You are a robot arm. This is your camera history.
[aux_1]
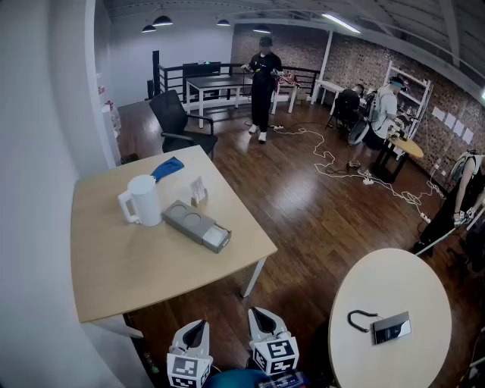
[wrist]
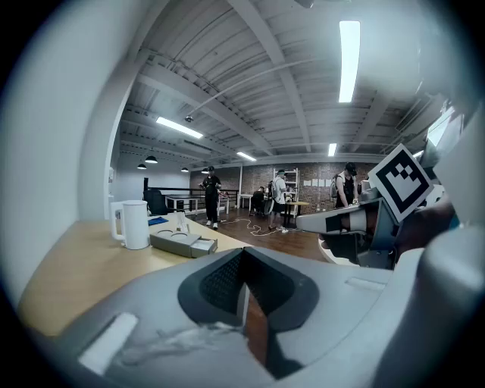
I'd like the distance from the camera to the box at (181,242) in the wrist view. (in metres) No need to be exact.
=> around 0.4 m
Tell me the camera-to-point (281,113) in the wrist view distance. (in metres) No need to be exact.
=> around 2.4 m
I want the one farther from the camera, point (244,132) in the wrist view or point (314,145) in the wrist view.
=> point (314,145) in the wrist view
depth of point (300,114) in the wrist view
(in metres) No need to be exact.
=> around 2.0 m
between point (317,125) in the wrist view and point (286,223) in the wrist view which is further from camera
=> point (286,223) in the wrist view
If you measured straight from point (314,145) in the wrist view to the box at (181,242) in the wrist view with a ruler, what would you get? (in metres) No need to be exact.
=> around 4.9 m
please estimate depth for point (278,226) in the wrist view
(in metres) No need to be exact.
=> around 3.0 m
